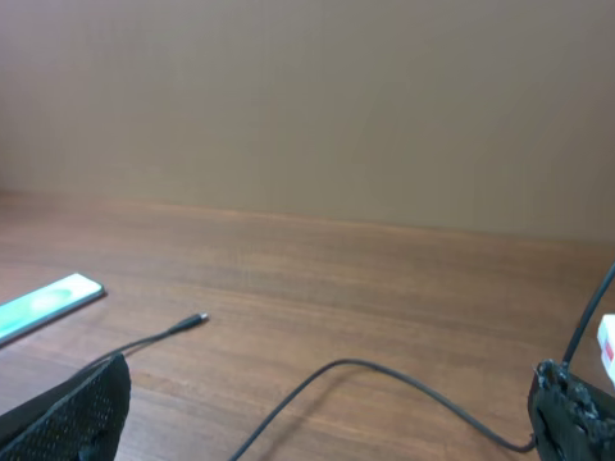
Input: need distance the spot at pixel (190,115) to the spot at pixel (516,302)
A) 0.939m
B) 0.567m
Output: B) 0.567m
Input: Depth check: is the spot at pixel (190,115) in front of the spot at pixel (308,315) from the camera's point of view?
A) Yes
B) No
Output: B) No
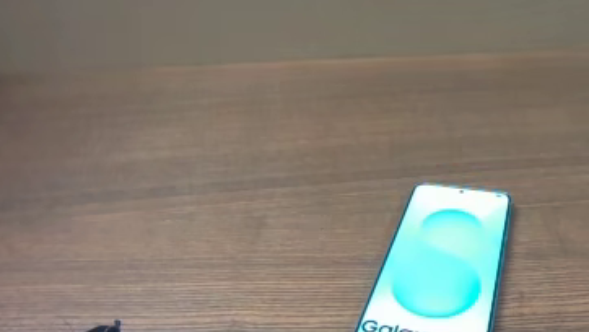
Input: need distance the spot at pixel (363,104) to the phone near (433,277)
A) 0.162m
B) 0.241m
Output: B) 0.241m
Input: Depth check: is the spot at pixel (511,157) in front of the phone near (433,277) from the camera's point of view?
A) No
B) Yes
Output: A) No
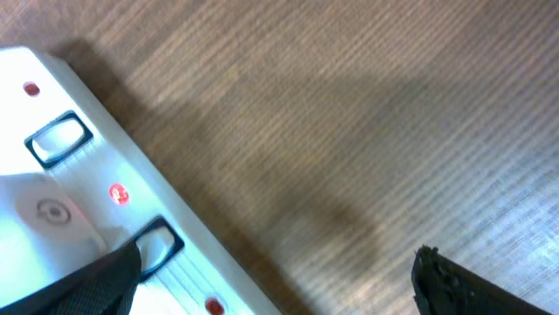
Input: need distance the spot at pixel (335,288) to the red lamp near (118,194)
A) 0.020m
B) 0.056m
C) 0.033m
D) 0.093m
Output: D) 0.093m
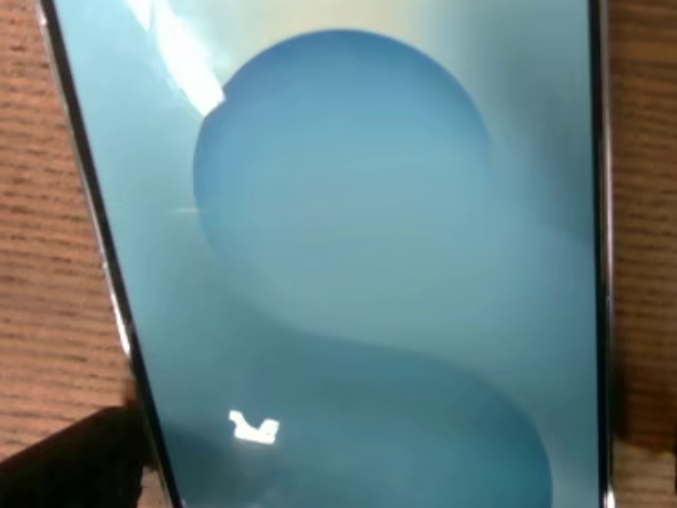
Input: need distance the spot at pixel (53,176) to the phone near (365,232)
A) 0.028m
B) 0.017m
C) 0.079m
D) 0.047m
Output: D) 0.047m
